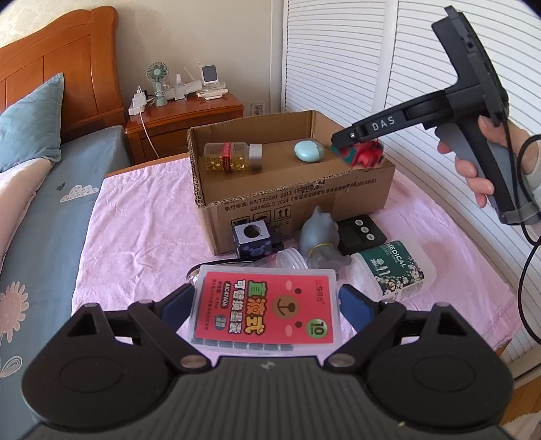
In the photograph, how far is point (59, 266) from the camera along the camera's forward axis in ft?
1.20

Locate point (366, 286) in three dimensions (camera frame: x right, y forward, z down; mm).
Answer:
(97, 229, 58)

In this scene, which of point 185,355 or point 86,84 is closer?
point 185,355

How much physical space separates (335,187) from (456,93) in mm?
173

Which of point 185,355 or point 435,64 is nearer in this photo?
point 185,355

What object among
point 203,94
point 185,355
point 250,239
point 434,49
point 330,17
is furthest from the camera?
point 203,94

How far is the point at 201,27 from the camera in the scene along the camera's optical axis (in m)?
0.91

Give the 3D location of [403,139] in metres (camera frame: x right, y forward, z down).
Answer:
(0.376, 0.592, -0.241)

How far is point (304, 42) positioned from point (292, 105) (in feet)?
1.20

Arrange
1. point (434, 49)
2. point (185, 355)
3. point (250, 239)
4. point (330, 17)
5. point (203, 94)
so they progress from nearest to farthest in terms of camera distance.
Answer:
point (185, 355) < point (250, 239) < point (434, 49) < point (330, 17) < point (203, 94)

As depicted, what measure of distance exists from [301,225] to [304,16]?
3.528 ft

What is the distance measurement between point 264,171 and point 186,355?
13.99 inches

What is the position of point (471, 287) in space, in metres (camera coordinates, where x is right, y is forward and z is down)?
(0.267, 0.240, 0.078)

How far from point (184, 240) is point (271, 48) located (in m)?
1.26

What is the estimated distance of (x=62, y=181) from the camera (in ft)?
1.90

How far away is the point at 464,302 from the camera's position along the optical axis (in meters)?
0.23

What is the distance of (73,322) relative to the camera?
6.8 centimetres

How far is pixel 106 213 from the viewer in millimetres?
344

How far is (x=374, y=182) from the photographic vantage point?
293 mm

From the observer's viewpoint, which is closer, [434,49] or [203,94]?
[434,49]

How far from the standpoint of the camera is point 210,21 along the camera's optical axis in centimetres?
90.2

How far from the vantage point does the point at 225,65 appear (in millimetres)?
1095

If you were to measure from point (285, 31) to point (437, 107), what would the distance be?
1.26m
